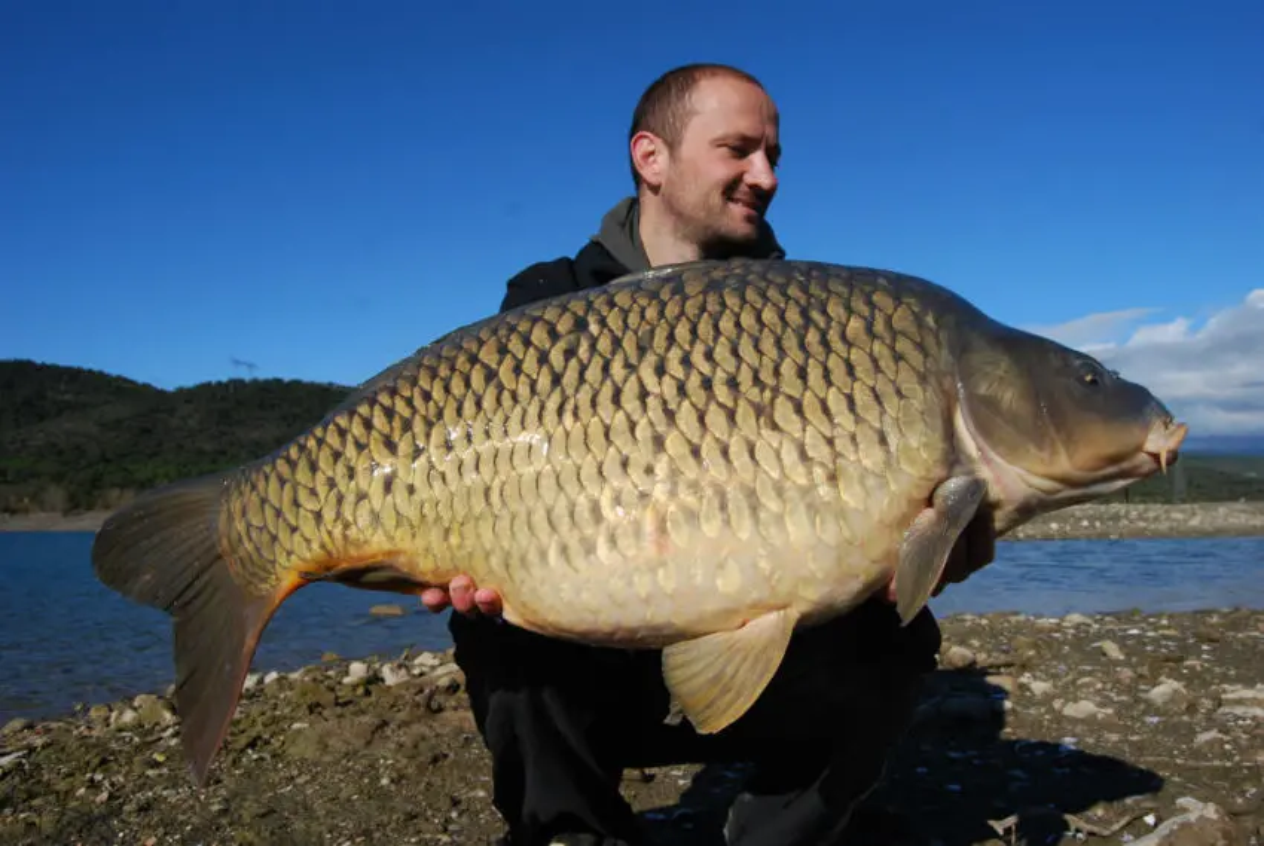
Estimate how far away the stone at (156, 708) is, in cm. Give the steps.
Endpoints: (134, 709), (171, 709)
True size ≈ 13.5 cm
Size in pixels = 171 - 134 = 37 px
Focal length ≈ 1050 px
Distance = focal length * true size / size in pixels = 1050 * 13.5 / 37 = 383.1 cm
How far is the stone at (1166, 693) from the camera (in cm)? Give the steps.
Endpoints: (1145, 695), (1187, 695)
True size ≈ 14.0 cm
Size in pixels = 1187 - 1145 = 42 px
Distance = focal length * true size / size in pixels = 1050 * 14.0 / 42 = 350.0 cm
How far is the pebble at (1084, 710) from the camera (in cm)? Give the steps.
Endpoints: (1061, 709), (1102, 709)
True size ≈ 13.0 cm
Size in pixels = 1102 - 1061 = 41 px
Distance = focal length * true size / size in pixels = 1050 * 13.0 / 41 = 332.9 cm
